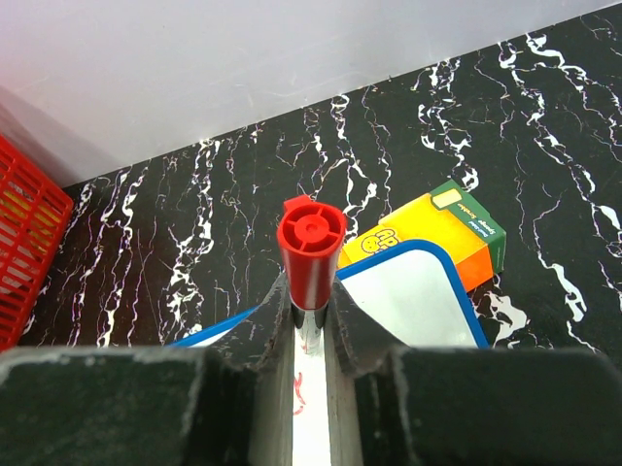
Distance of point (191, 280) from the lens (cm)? 46.4
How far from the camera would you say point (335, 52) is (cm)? 49.1
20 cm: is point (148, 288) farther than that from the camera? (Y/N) Y
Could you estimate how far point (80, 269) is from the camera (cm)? 54.6
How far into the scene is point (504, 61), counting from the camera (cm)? 47.1
